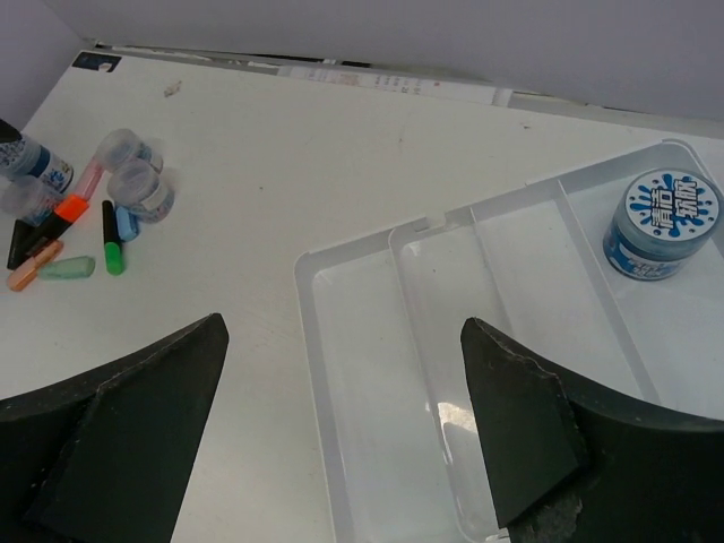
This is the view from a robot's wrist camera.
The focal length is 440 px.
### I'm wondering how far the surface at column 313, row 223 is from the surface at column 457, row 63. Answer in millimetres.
about 253 mm

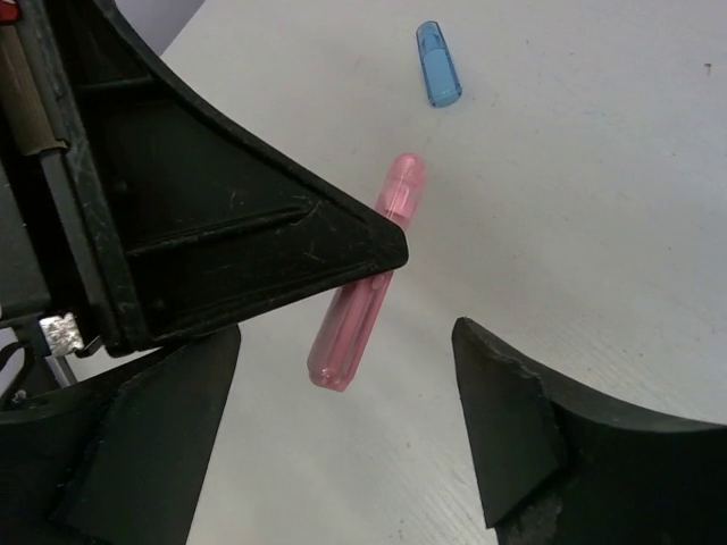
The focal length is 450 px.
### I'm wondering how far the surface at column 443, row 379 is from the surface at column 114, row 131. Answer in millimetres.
about 255 mm

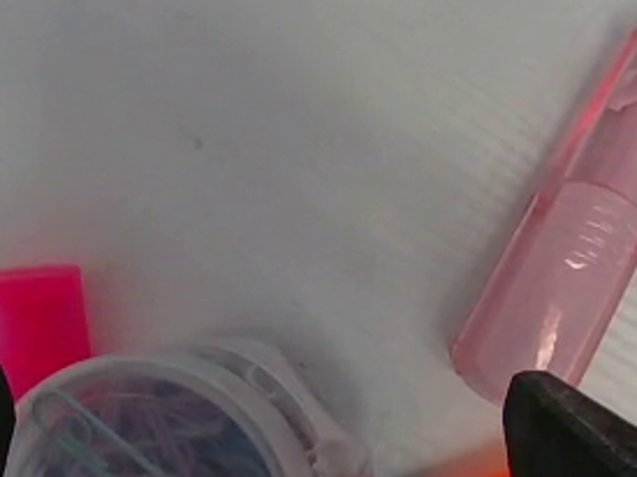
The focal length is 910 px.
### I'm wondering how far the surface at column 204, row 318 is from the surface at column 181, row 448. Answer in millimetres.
about 50 mm

